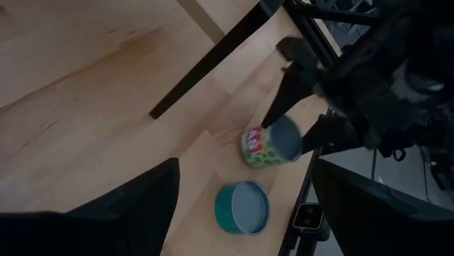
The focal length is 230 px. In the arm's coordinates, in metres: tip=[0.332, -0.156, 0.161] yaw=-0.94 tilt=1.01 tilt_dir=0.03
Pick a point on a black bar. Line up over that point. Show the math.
Black bar: at (256, 18)
Where the gripper would land: (125, 202)
Offset right in the picture: about -0.004 m
Offset up in the picture: about 0.086 m
Picture right, in the arm's axes = (cos(yaw), sin(yaw)) = (cos(-0.94), sin(-0.94)) = (0.590, -0.808)
Picture up, in the arm's axes = (-sin(yaw), cos(yaw)) = (0.808, 0.590)
Move = offset right * picture right + offset up * picture up = -0.004 * (0.590, -0.808) + 0.086 * (0.808, 0.590) = (0.067, 0.054) m
New position = tip + move = (0.332, -0.156) + (0.067, 0.054) = (0.399, -0.102) m
Length of the move = sqrt(0.067^2 + 0.054^2) = 0.086 m
Lined up before moving (within 0.02 m)? 0.086 >= 0.02, so no
